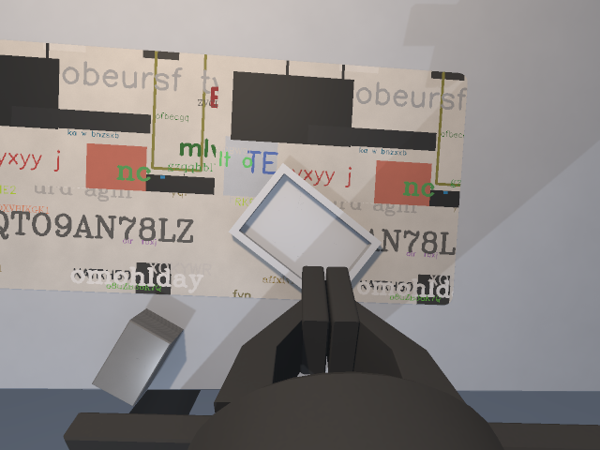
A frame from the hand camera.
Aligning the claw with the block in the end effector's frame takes 16.3 cm to the left and 15.7 cm down.
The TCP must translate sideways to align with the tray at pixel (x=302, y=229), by 0.9 cm to the left.
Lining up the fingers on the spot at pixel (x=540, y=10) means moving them 24.3 cm to the right and 14.3 cm up.
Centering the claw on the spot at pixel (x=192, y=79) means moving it 12.2 cm to the left and 7.8 cm up.
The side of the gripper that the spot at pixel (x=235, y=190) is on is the left.
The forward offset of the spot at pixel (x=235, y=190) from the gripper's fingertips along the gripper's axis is 20.5 cm.
